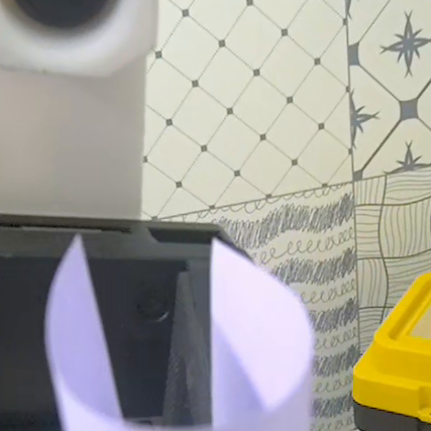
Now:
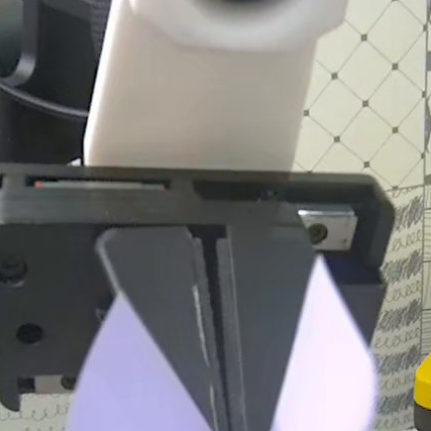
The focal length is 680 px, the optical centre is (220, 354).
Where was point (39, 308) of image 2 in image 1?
moved
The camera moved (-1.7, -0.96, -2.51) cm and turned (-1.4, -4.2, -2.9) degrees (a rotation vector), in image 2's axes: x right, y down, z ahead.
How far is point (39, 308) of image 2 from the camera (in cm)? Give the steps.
Same point in image 1: it moved, so can't triangulate
Depth by eye: about 15.9 cm
